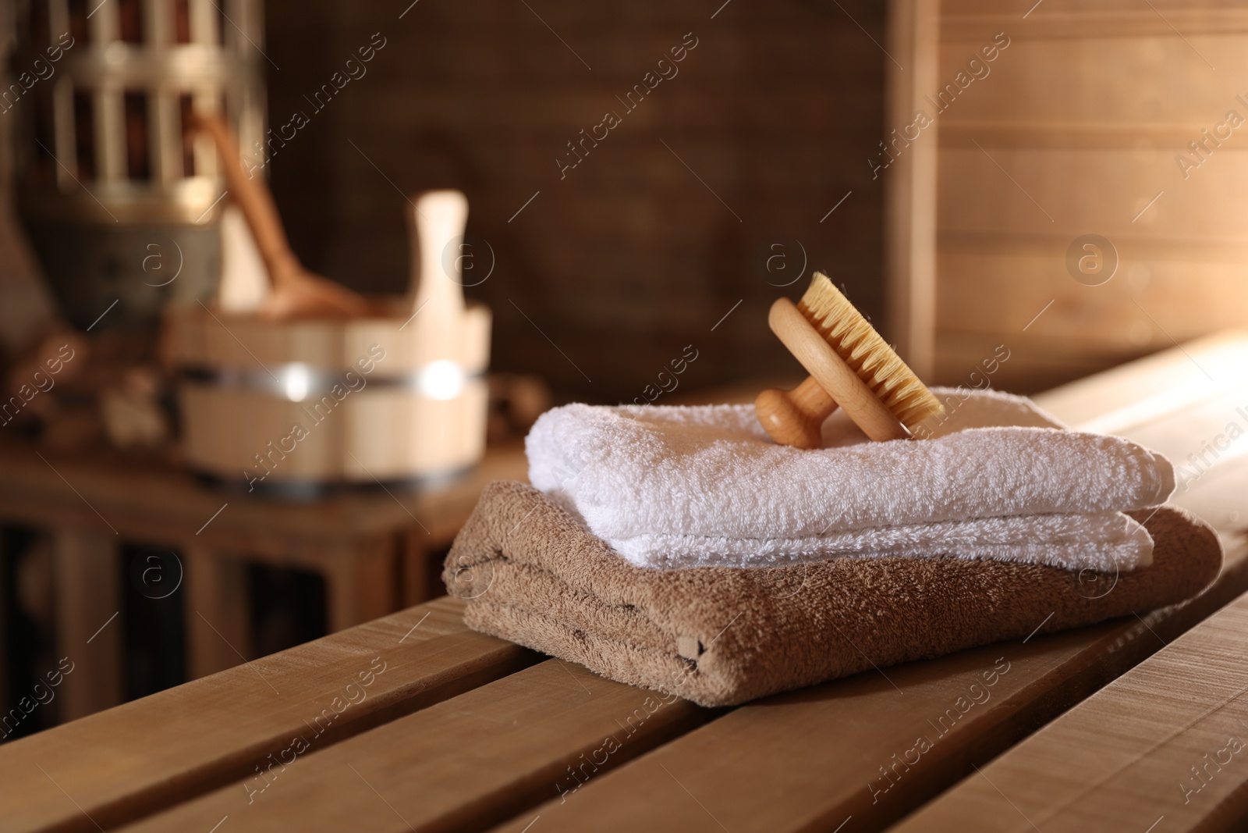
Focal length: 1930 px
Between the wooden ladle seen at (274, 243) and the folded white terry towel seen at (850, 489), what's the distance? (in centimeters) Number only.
78
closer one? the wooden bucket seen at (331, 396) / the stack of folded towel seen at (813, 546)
stack of folded towel
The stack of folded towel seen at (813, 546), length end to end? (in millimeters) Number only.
375
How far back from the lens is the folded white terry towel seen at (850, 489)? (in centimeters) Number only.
95
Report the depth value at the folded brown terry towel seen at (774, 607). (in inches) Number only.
36
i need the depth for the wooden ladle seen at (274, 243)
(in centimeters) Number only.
159
